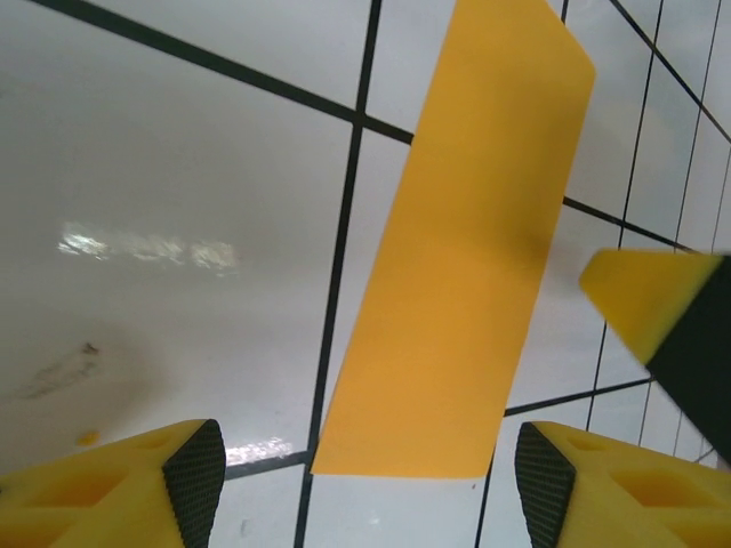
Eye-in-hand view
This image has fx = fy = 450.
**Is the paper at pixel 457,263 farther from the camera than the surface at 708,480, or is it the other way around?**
The paper at pixel 457,263.

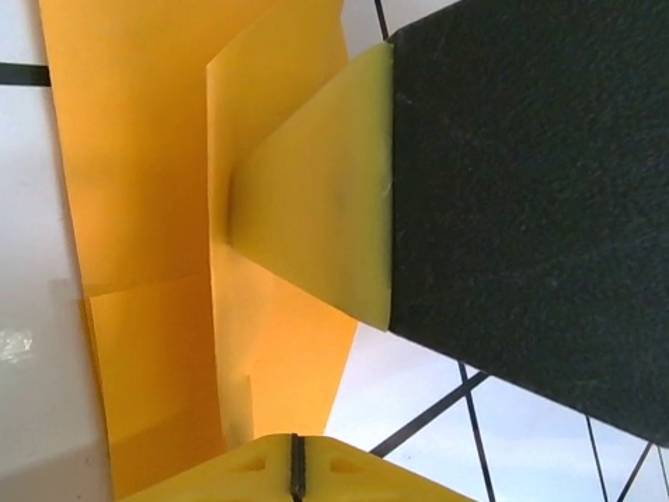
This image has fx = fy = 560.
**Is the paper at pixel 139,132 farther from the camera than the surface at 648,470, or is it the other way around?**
The surface at 648,470.

